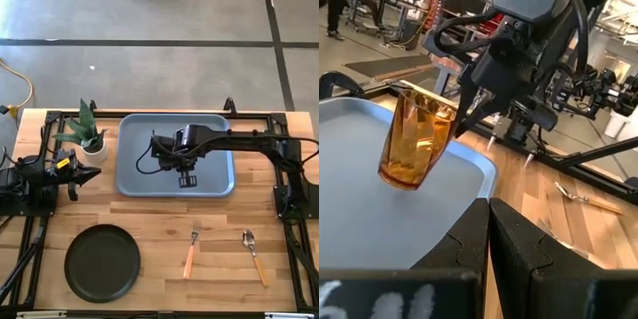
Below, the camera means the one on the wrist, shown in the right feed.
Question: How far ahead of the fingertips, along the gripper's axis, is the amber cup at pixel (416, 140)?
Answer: 247 millimetres

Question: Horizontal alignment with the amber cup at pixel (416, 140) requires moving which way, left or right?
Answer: left

